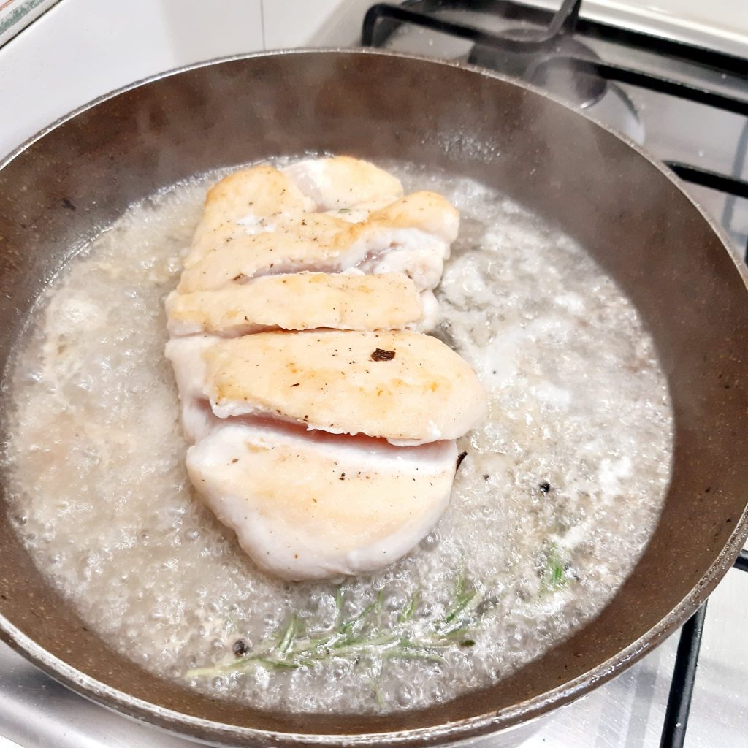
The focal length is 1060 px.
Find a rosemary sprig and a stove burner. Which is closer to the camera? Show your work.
Rosemary sprig: pixel (362, 636), depth ≈ 35.1 cm
Stove burner: pixel (540, 67), depth ≈ 52.3 cm
Depths: 35.1 < 52.3
Answer: rosemary sprig
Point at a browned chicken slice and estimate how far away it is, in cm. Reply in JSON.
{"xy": [346, 382], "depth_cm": 34.7}
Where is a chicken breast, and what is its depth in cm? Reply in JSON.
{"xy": [318, 367], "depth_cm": 35.2}
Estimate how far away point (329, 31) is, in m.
0.540
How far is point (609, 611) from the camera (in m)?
0.360
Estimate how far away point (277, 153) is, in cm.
49.2
